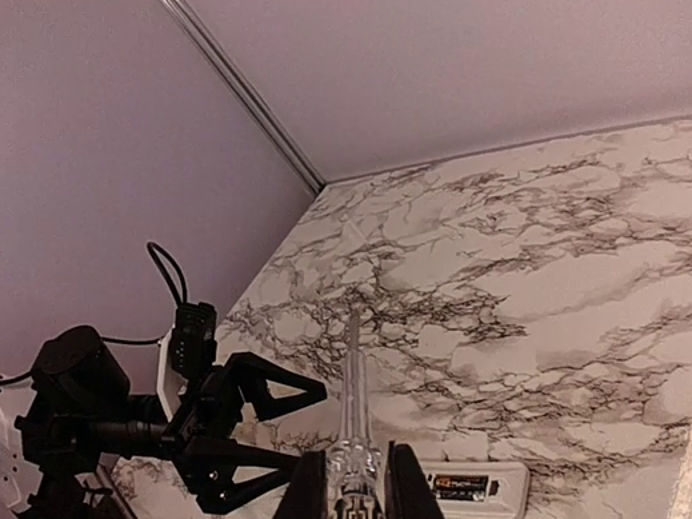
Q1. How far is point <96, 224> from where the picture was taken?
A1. Somewhere near 28 in.

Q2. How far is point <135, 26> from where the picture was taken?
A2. Somewhere near 29 in.

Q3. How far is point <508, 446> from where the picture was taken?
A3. Somewhere near 13 in.

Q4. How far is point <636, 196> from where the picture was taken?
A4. Somewhere near 17 in.

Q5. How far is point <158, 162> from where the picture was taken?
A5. Somewhere near 31 in.

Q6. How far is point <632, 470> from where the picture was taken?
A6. Somewhere near 10 in.

